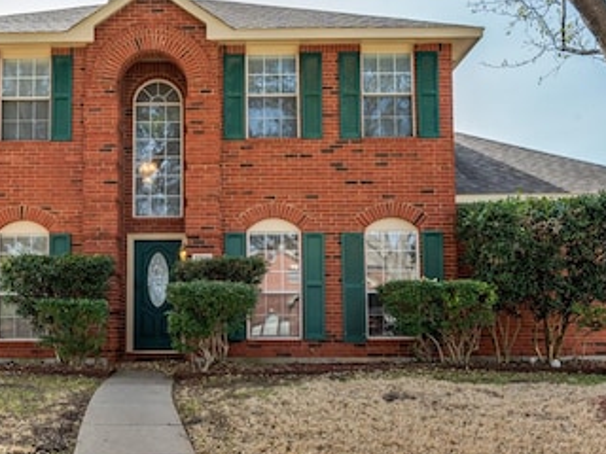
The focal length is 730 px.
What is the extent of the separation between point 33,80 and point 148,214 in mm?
2913

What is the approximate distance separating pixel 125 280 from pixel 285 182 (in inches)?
119

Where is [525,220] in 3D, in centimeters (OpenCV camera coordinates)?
(314, -10, 1114)

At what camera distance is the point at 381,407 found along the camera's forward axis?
23.8ft

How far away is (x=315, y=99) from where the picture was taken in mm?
11817

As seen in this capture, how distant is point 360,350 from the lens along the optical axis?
1157 centimetres

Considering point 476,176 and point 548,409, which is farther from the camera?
point 476,176

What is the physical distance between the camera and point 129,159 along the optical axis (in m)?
11.9

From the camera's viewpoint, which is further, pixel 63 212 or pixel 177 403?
pixel 63 212

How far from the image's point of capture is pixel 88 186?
36.3ft

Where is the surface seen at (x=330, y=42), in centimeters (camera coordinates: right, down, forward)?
(41, -297, 1190)

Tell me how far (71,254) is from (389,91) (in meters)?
5.69

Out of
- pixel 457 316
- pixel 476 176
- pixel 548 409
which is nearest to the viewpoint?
pixel 548 409

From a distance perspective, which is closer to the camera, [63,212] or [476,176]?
[63,212]

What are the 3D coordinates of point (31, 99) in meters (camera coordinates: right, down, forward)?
(-4.42, -2.09, 11.34)

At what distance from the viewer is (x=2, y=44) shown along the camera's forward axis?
11.1m

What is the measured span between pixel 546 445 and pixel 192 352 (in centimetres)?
512

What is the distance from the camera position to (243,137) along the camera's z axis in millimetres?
11646

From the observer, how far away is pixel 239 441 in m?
5.85

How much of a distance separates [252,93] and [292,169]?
1.40 metres

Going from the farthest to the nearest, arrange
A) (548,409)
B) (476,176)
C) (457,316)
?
(476,176), (457,316), (548,409)

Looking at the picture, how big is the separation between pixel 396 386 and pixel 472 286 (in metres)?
2.69

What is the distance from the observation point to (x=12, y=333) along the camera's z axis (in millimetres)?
10941
